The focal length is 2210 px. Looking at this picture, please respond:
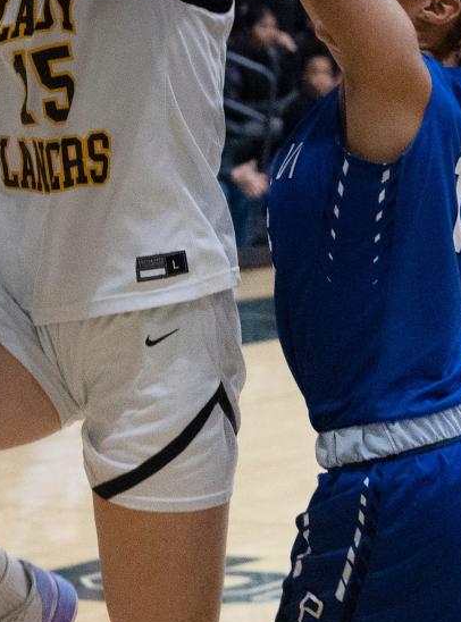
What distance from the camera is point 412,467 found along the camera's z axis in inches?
107

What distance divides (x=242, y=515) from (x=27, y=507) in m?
0.65

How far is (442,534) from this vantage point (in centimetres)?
269

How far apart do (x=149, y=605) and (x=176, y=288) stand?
1.43ft

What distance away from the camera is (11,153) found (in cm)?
317

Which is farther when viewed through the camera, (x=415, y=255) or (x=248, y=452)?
(x=248, y=452)

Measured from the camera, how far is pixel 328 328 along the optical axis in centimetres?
275

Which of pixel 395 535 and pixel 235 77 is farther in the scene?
pixel 235 77

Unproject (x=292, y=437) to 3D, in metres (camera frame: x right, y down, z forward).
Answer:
(0.21, 0.44, 7.71)

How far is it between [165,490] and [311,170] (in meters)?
0.55

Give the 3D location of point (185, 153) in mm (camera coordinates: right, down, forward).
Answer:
(-64, -223, 3144)

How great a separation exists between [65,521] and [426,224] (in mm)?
3859

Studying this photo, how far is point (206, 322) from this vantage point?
3151 mm

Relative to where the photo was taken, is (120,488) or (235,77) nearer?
(120,488)

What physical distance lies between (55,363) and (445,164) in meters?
0.72

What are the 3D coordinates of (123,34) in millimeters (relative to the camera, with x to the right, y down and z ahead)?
(-150, -387, 3086)

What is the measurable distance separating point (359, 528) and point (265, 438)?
4971 mm

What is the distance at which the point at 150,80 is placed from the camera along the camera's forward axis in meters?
3.09

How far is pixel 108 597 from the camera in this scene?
3.11 m

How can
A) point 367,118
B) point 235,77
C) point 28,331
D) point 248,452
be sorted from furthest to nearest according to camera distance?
1. point 235,77
2. point 248,452
3. point 28,331
4. point 367,118

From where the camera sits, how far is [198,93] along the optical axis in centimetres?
314

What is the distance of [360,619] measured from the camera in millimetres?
2703

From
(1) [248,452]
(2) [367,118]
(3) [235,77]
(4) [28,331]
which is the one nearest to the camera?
(2) [367,118]
